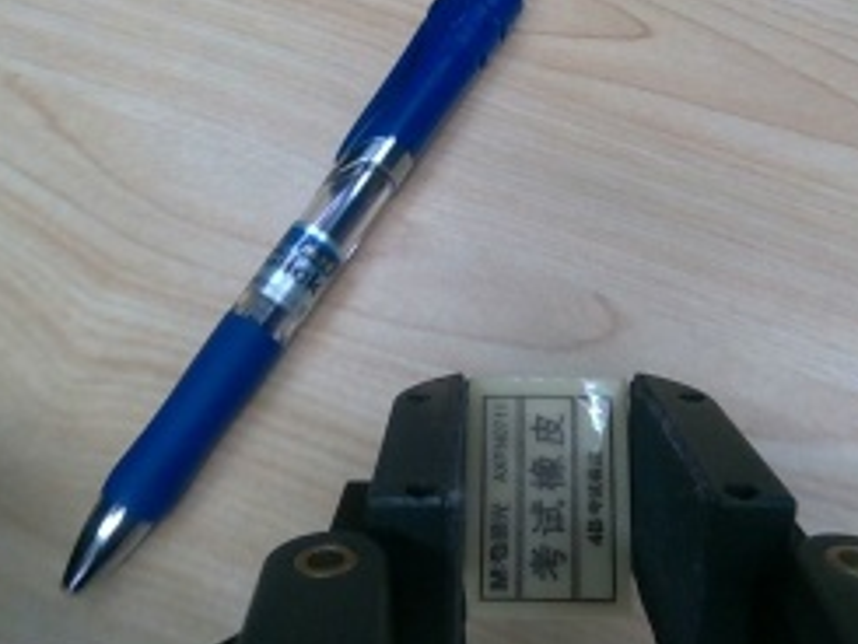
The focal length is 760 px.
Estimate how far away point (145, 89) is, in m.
0.160
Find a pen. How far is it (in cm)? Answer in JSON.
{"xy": [302, 271], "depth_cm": 13.6}
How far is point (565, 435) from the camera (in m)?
0.109
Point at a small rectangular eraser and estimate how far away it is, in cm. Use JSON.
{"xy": [548, 505], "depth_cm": 10.5}
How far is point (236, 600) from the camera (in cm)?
13.1
